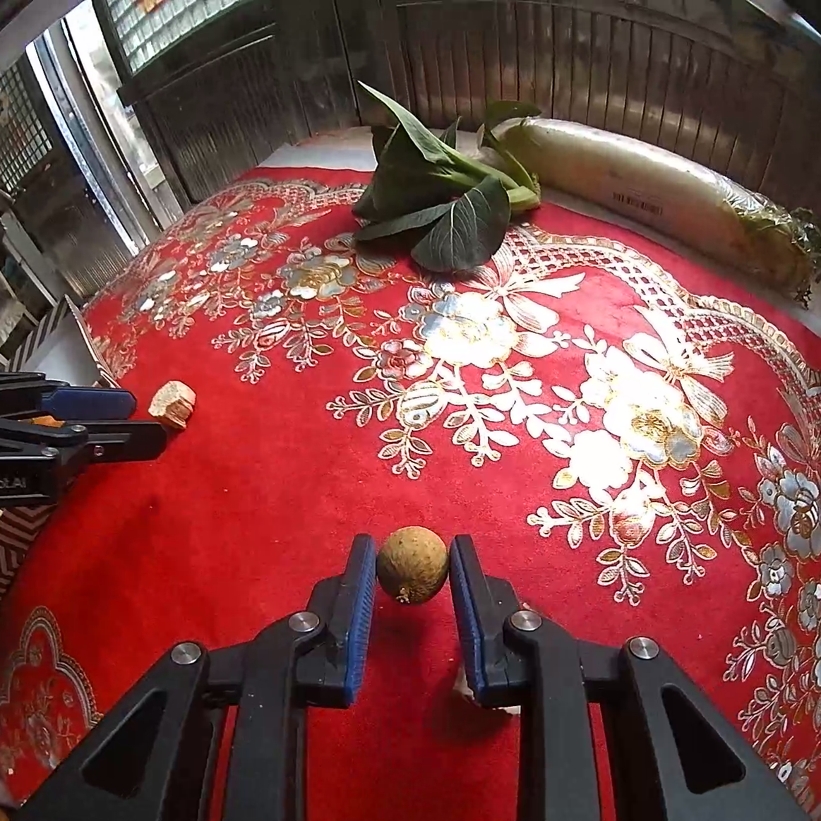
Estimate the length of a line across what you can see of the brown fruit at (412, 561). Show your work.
True span: about 2.5 cm
Edge pixels: (412, 526), (412, 604)
Span in the image = 604 - 526 = 78 px
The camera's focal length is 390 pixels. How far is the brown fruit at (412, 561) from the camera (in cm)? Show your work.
Depth = focal length * true span / span in the image = 390 * 2.5 / 78 = 12.5 cm
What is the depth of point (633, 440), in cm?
15.7
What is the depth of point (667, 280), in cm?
19.8
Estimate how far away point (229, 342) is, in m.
0.223
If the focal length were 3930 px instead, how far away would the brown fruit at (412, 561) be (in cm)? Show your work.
Depth = focal length * true span / span in the image = 3930 * 2.5 / 78 = 126.0 cm
